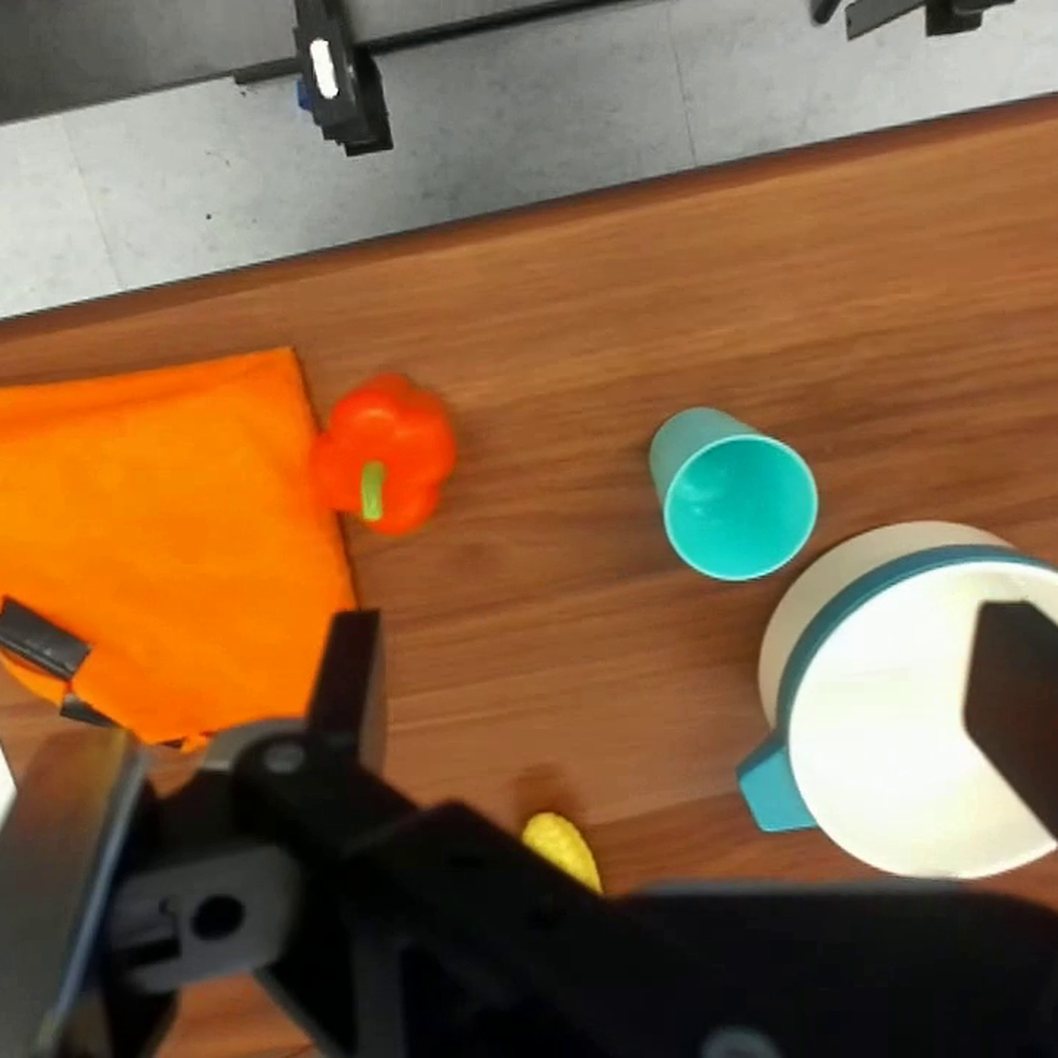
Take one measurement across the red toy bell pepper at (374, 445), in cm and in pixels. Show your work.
Physical size ≈ 4.3 cm
Endpoints: (328, 422), (442, 480)
Apparent size = √((442 − 328)² + (480 − 422)²) = 128 px
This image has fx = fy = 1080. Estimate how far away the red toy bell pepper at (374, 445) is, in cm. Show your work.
Distance = focal length × physical size / apparent size = 1080 × 4.3 / 128 = 36.3 cm
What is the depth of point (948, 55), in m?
1.023
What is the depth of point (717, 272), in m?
0.393
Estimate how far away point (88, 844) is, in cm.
9.9
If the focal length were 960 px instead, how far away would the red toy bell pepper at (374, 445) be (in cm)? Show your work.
Distance = focal length × physical size / apparent size = 960 × 4.3 / 128 = 32.2 cm
